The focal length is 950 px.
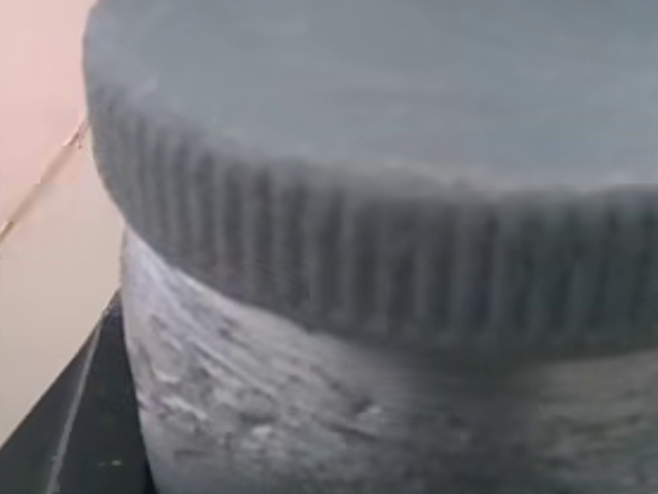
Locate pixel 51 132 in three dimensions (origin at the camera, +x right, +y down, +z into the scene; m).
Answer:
(-0.136, -0.056, 0.456)

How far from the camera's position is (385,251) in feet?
0.164

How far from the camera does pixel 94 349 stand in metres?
0.075

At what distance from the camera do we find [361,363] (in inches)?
2.09

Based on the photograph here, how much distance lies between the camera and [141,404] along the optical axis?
64mm

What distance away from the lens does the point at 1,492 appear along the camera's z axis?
0.207 feet

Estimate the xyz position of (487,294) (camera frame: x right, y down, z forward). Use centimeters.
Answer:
(0.8, 0.2, 5.0)

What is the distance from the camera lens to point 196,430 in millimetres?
59

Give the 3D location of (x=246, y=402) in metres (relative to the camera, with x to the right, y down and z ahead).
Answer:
(-0.005, 0.009, 0.056)

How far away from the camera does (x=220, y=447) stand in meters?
0.058

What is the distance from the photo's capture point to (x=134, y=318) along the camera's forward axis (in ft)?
0.203

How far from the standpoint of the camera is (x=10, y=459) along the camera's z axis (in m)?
0.066
